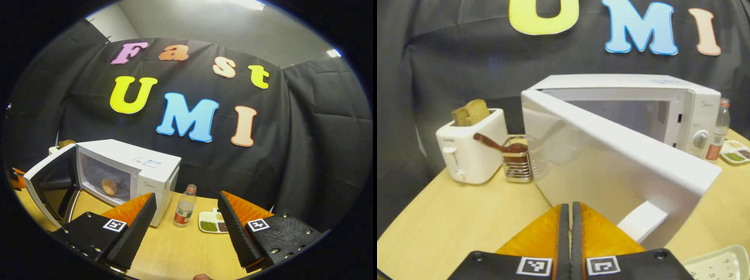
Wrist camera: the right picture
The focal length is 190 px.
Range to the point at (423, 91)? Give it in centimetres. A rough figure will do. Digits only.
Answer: 70
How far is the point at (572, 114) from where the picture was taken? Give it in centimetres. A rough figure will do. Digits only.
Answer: 21
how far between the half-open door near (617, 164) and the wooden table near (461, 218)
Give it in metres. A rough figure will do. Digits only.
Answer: 0.38
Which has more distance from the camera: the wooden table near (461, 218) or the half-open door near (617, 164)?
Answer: wooden table
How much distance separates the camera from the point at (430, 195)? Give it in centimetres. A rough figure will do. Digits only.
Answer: 40
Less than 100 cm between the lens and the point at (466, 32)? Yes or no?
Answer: Yes
